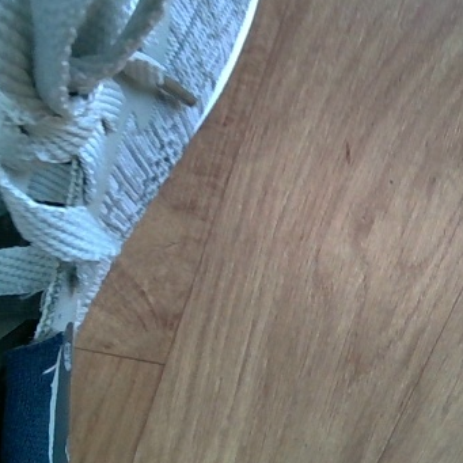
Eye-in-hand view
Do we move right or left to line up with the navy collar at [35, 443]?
left
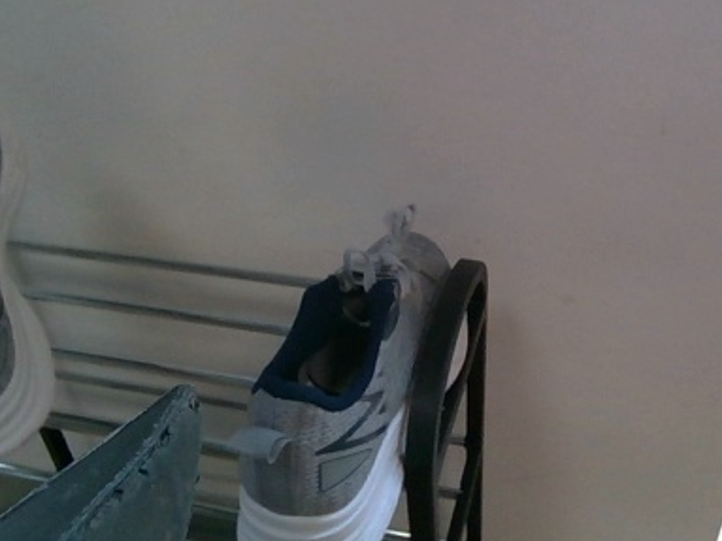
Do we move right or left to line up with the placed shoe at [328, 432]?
left
